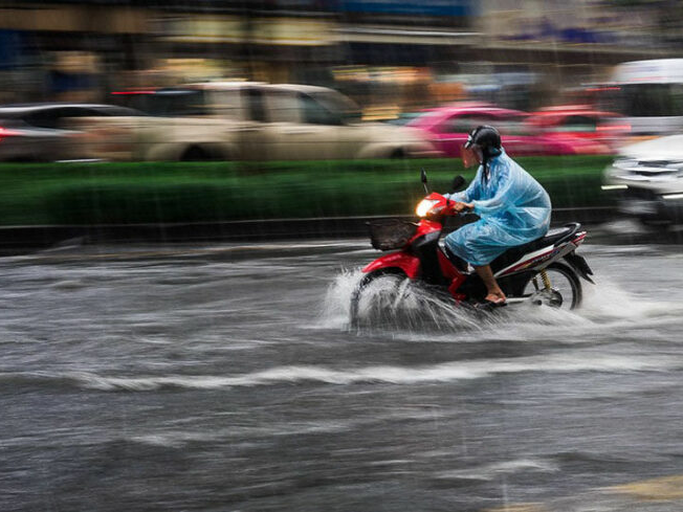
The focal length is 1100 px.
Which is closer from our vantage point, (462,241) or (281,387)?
(281,387)

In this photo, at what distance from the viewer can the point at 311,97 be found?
18.2 meters

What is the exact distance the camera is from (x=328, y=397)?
20.1 feet

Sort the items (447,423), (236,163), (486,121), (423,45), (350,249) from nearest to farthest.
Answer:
1. (447,423)
2. (350,249)
3. (236,163)
4. (486,121)
5. (423,45)

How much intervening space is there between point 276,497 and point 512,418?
1.63 m

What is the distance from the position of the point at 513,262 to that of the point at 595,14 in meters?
29.1

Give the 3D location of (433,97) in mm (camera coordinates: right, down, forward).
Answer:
(2485, -4287, 29729)

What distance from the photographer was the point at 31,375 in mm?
6790

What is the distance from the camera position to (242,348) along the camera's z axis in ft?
24.6

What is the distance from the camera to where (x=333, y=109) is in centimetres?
1816

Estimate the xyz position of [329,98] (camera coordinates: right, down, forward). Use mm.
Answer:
(-200, -2611, 18256)

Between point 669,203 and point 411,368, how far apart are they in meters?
7.45

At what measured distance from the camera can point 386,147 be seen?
1810cm

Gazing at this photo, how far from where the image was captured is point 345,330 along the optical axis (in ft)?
26.0

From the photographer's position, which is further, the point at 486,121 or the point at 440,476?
the point at 486,121

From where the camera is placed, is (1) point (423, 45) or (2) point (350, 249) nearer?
(2) point (350, 249)

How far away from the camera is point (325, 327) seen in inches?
320

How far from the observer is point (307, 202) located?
15.0 metres

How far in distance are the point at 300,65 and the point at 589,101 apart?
7531mm

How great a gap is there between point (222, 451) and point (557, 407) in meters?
1.85

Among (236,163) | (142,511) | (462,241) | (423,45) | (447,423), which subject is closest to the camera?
(142,511)

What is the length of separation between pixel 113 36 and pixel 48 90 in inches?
194

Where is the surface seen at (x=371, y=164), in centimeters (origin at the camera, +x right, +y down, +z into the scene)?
(45, -138, 1657)
